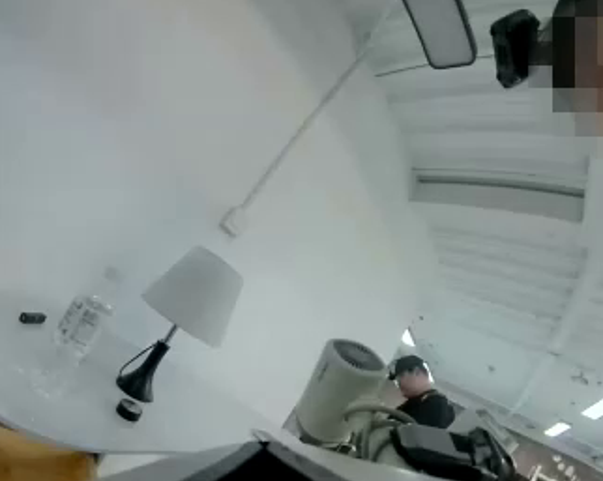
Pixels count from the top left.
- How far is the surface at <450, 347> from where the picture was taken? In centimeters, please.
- I'd say 350.4 cm.
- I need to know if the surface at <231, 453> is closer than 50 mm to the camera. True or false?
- False.
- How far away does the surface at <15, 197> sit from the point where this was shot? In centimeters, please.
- I'd estimate 54.3 cm.
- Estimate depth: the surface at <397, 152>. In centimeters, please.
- Looks like 183.4 cm.
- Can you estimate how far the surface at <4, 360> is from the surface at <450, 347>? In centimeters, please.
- Around 428.6 cm.
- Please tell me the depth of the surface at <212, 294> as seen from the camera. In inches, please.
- Close to 21.1 in.
